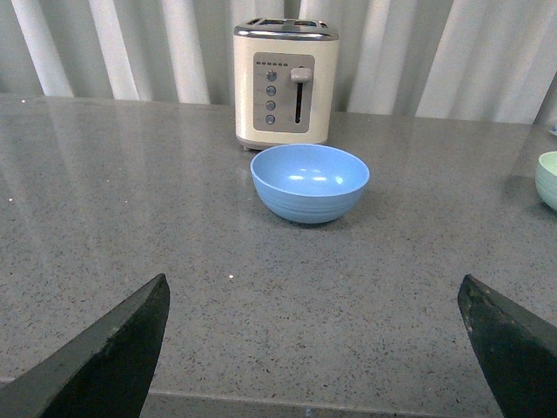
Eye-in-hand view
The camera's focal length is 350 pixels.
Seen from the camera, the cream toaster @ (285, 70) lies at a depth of 18.9 inches.
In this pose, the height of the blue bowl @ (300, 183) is 2.2 inches.
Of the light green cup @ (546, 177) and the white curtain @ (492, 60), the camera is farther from the white curtain.
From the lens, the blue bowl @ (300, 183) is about 17.8 inches away.
